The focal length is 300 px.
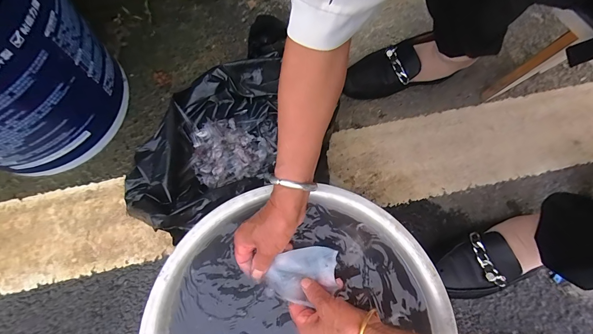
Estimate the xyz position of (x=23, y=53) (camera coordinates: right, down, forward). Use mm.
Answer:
(-307, -127, 340)

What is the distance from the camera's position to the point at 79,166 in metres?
0.529

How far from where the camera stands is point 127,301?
46.3 cm

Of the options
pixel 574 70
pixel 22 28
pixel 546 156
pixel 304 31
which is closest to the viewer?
pixel 304 31

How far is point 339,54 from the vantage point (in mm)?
299

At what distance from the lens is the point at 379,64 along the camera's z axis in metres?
0.561

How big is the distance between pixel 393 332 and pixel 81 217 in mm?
501

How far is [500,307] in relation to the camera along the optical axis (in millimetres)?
471

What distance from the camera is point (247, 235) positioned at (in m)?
0.361

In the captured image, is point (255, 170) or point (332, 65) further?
point (255, 170)

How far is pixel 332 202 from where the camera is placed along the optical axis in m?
0.407

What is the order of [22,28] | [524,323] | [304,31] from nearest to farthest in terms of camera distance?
[304,31] < [22,28] < [524,323]

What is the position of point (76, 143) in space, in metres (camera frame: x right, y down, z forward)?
(-0.348, -0.037, 0.480)

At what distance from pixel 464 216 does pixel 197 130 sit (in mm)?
479

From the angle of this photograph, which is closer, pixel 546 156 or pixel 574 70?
pixel 546 156

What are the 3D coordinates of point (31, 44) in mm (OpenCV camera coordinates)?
(-303, -140, 346)

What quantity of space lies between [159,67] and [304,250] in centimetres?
45.7

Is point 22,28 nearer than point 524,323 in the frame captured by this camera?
Yes

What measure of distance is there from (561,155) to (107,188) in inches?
31.40

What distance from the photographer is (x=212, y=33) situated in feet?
1.996

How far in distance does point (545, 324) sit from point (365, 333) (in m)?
0.356

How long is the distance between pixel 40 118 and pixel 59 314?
0.293 m

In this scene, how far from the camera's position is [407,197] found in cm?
51.8
